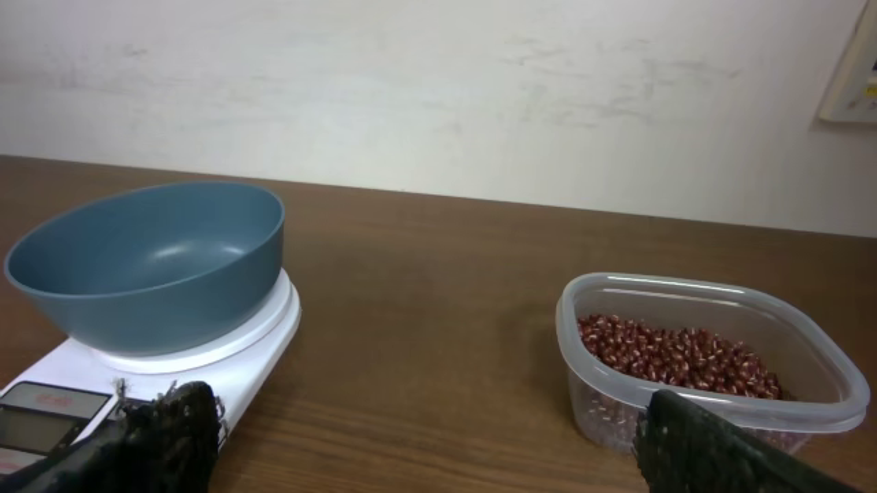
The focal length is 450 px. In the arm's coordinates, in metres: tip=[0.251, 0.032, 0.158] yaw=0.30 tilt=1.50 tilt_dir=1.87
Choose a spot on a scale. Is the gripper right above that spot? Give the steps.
Scale: pixel (59, 401)
Going straight down, the gripper lands: below the picture
Offset right in the picture ≈ -0.234 m
Offset up in the picture ≈ 0.128 m
Picture right, in the arm's axes = (cos(yaw), sin(yaw)) = (cos(0.30), sin(0.30)) = (0.955, 0.296)
Picture up, in the arm's axes = (-sin(yaw), cos(yaw)) = (-0.296, 0.955)
Move = offset right × picture right + offset up × picture up = -0.234 × (0.955, 0.296) + 0.128 × (-0.296, 0.955) = (-0.261, 0.053) m
New position = tip + move = (0.251, 0.032) + (-0.261, 0.053) = (-0.010, 0.085) m
Length of the move = √((-0.261)² + 0.053²) = 0.266 m
Lined up (within 0.02 m)? 0.266 ≥ 0.02, so no
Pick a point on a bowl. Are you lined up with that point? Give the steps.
Bowl: pixel (147, 269)
Going straight down, the gripper lands: below the picture
Offset right in the picture ≈ -0.237 m
Offset up in the picture ≈ 0.244 m
Picture right, in the arm's axes = (cos(yaw), sin(yaw)) = (cos(0.30), sin(0.30)) = (0.955, 0.296)
Picture up, in the arm's axes = (-sin(yaw), cos(yaw)) = (-0.296, 0.955)
Move = offset right × picture right + offset up × picture up = -0.237 × (0.955, 0.296) + 0.244 × (-0.296, 0.955) = (-0.299, 0.163) m
New position = tip + move = (0.251, 0.032) + (-0.299, 0.163) = (-0.048, 0.195) m
Length of the move = √((-0.299)² + 0.163²) = 0.341 m
Lined up (within 0.02 m)? 0.341 ≥ 0.02, so no
